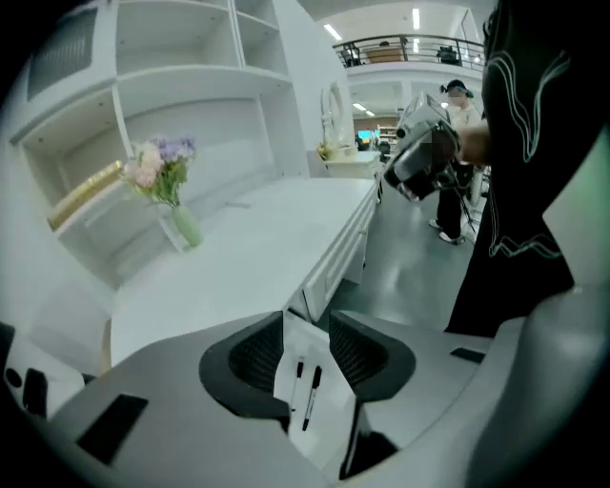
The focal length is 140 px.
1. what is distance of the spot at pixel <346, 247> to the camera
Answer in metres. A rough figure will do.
Roughly 0.38 metres from the viewpoint.
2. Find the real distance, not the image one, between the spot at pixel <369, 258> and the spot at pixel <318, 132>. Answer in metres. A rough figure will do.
Just about 1.36 metres.
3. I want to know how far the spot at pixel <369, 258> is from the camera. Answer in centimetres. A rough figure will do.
Its depth is about 136 centimetres.
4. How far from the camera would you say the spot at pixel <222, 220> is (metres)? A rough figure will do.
0.51 metres.
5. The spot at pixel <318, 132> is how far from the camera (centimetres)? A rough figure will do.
Somewhere near 120 centimetres.
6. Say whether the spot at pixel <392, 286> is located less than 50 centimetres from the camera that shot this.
Nope
